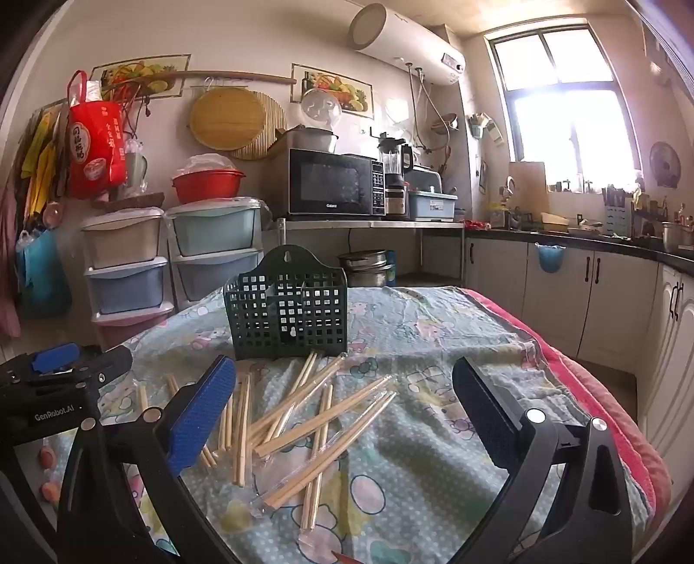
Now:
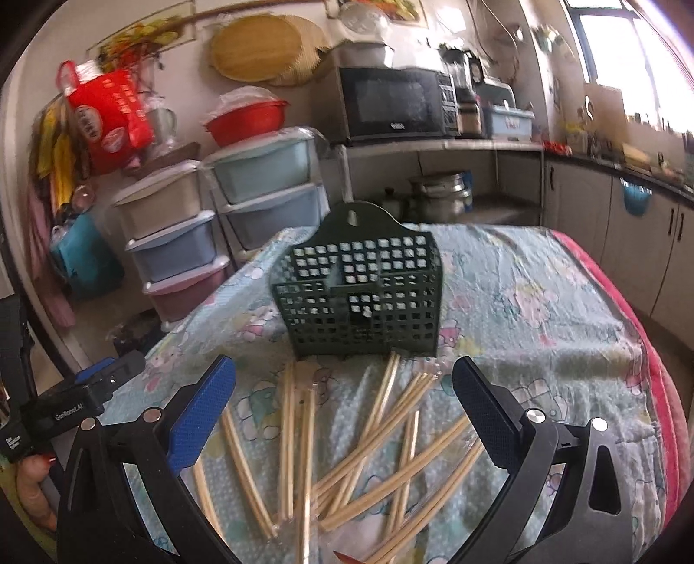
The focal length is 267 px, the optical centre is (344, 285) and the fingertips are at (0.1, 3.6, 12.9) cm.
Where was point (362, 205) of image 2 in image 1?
[296, 248]
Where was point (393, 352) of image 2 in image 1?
[312, 352]
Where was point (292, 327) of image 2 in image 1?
[236, 333]
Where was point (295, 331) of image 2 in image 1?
[237, 337]
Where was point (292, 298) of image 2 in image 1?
[238, 312]
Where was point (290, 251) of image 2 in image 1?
[238, 278]
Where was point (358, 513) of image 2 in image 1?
[286, 443]
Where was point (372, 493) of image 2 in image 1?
[297, 429]
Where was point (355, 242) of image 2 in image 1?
[288, 275]
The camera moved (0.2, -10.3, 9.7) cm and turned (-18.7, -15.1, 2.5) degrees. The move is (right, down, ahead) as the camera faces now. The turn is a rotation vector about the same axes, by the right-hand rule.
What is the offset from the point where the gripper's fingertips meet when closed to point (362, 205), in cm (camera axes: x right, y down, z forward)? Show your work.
Match in image 1: (296, 248)
Lens distortion: small
With the camera's turn undone = (296, 248) rotated by (18.7, 15.1, -2.5) degrees = (363, 153)
Shift in y = 153 - 205 = -52 px
Pixels from centre = 153 - 285 = -132 px
Depth = (focal length × move down - pixels from centre × move ahead) / shift = (267 × (-10.3) - (-132) × 9.7) / (-52) = (-2750.1 - (-1280.4)) / (-52) = -1469.7 / (-52) = 28.3 cm
Right of the camera ≈ 2.0 cm
Down from the camera ≈ -8.7 cm
From the fingertips = (right, down, depth) - fingertips = (2.0, -8.7, 28.3) - (0.1, 3.6, 12.9) = (1.9, -12.3, 15.4) cm
Would the fingertips close on that exact spot? no
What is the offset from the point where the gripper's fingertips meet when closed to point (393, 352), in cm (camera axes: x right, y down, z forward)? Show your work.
Match in image 1: (312, 352)
Lens distortion: small
With the camera's turn undone = (312, 352) rotated by (18.7, 15.1, -2.5) degrees = (384, 263)
Shift in y = 263 - 352 = -89 px
Pixels from centre = 263 - 285 = -22 px
Depth = (focal length × move down - pixels from centre × move ahead) / shift = (267 × (-10.3) - (-22) × 9.7) / (-89) = (-2750.1 - (-213.4)) / (-89) = -2536.7 / (-89) = 28.5 cm
Right of the camera ≈ 5.4 cm
Down from the camera ≈ 7.4 cm
From the fingertips = (right, down, depth) - fingertips = (5.4, 7.4, 28.5) - (0.1, 3.6, 12.9) = (5.3, 3.8, 15.6) cm
Would the fingertips close on that exact spot? no
